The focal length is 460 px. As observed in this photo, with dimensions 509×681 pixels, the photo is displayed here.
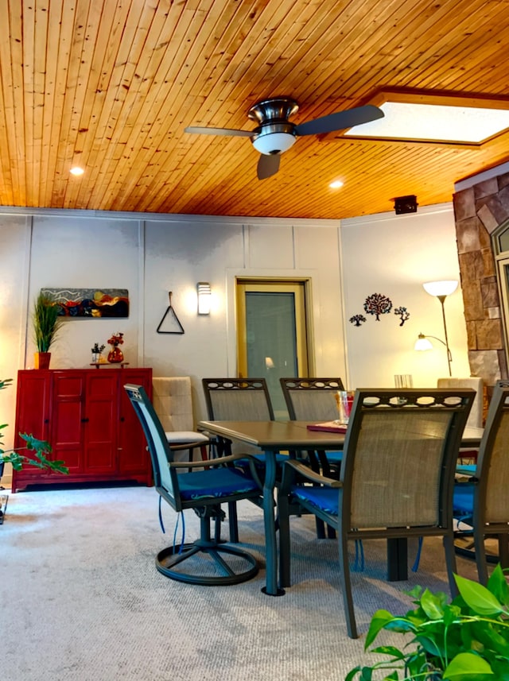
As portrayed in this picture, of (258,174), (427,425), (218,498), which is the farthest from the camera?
(258,174)

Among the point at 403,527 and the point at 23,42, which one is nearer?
the point at 403,527

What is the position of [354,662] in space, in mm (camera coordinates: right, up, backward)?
(324, -1046, -1503)

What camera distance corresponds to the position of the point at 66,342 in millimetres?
4902

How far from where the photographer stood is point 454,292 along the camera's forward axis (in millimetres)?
5250

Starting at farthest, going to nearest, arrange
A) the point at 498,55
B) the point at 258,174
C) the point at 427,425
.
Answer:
the point at 258,174 > the point at 498,55 > the point at 427,425

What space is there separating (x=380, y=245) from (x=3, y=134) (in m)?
3.94

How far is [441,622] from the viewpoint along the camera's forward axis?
41cm

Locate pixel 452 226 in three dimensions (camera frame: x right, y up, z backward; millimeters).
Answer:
(2244, 1292, -5254)

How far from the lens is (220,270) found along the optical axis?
5367 millimetres

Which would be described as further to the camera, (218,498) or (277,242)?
(277,242)

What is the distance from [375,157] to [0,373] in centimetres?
418

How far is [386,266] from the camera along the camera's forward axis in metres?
5.43

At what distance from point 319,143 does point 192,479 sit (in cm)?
276

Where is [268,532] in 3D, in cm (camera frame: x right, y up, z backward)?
(6, -86, -208)

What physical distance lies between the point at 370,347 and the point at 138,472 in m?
2.90

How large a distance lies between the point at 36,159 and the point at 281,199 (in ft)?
7.71

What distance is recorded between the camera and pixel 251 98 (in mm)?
3080

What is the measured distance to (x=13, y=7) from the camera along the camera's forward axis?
7.36 feet

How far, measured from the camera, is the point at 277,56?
2.66 metres

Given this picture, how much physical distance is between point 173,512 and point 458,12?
3599mm

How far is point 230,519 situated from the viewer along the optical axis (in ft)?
9.11

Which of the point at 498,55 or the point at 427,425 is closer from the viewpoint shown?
the point at 427,425
